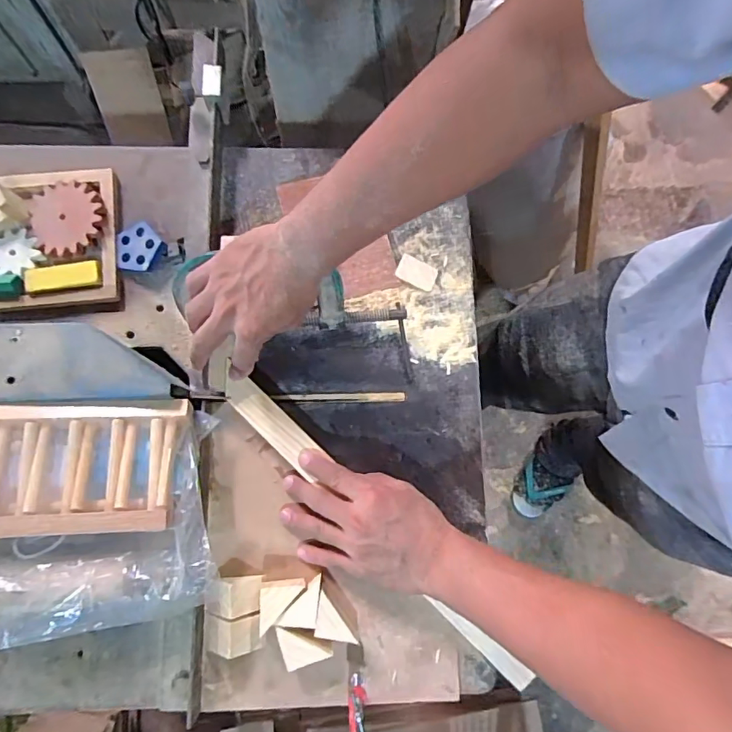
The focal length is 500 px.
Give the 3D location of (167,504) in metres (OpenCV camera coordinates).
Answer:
(-0.175, 0.123, 0.438)

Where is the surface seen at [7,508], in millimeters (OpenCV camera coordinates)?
(-312, 124, 432)

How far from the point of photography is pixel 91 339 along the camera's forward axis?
1.516ft

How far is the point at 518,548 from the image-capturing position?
127.2 centimetres

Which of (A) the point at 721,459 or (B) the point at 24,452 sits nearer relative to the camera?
(A) the point at 721,459

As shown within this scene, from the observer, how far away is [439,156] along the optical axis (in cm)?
33.3

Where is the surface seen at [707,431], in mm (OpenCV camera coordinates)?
(187, 36, 272)

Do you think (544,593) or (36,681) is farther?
(36,681)

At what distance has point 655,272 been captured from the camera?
1.598 feet

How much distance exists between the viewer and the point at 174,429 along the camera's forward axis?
465mm

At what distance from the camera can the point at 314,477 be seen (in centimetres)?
49.9

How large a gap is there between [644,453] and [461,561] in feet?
0.734

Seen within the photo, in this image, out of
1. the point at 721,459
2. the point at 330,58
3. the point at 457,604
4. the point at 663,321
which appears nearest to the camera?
the point at 721,459

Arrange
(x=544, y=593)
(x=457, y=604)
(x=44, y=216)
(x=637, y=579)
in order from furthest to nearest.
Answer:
(x=637, y=579)
(x=44, y=216)
(x=457, y=604)
(x=544, y=593)

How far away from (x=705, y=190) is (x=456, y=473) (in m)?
1.397

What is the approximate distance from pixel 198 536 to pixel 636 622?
352 mm

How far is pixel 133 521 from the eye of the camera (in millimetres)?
422

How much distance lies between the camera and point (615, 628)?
0.324 metres

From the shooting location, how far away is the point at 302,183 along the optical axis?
1.925 feet

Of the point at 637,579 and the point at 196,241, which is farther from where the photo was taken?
the point at 637,579

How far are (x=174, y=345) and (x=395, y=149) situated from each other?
0.340 m

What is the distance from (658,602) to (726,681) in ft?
3.829

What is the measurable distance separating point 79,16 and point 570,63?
90.4cm
